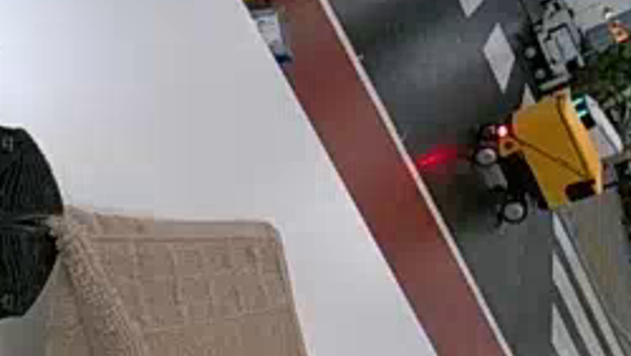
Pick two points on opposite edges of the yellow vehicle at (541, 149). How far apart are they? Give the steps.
Physical size ≈ 74.6 cm
Edges: (524, 110), (566, 202)
Size in pixels = √((566 - 524)² + (202 - 110)²) = 101 px
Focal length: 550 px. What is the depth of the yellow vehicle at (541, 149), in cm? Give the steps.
Depth = focal length × physical size / size in pixels = 550 × 74.6 / 101 = 406.2 cm
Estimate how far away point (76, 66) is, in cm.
35.5
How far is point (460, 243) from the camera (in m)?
3.493
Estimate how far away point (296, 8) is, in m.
2.737
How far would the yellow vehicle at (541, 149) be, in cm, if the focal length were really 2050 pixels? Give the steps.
Depth = focal length × physical size / size in pixels = 2050 × 74.6 / 101 = 1514.2 cm
